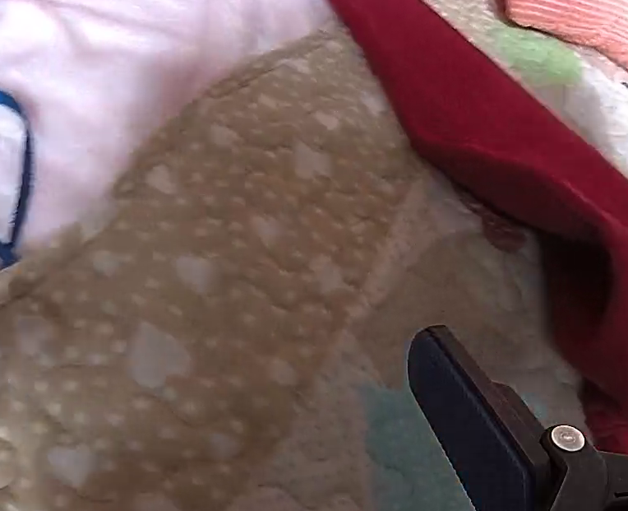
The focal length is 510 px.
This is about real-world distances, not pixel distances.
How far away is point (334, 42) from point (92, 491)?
227 millimetres

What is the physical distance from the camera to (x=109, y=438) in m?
0.12

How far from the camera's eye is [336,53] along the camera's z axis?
0.24 metres

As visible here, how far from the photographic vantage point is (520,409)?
0.306 feet

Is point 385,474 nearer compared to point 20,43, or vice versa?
point 385,474

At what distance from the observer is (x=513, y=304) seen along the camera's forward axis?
0.21m

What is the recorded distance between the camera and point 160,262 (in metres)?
0.15

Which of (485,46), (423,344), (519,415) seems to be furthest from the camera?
(485,46)

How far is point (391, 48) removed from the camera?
251 millimetres

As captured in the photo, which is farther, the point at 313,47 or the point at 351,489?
the point at 313,47

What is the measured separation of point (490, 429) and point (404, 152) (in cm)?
15.9

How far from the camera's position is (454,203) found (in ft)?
0.74

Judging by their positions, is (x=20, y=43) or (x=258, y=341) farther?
(x=20, y=43)

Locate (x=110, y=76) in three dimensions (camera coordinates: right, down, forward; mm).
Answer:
(-84, -75, 193)

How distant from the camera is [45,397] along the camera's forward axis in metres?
0.12

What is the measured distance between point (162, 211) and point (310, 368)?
2.67 inches

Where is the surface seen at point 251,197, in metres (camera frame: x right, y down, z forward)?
(-0.022, -0.020, 0.175)

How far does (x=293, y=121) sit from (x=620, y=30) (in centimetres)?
33.7

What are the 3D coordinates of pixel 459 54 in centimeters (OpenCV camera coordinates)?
(8.5, -10.7, 26.1)

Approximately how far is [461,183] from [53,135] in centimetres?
17.4

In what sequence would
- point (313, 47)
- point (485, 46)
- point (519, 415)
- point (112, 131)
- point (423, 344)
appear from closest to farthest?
1. point (519, 415)
2. point (423, 344)
3. point (112, 131)
4. point (313, 47)
5. point (485, 46)

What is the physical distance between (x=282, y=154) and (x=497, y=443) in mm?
136

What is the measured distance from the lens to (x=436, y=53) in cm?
25.6
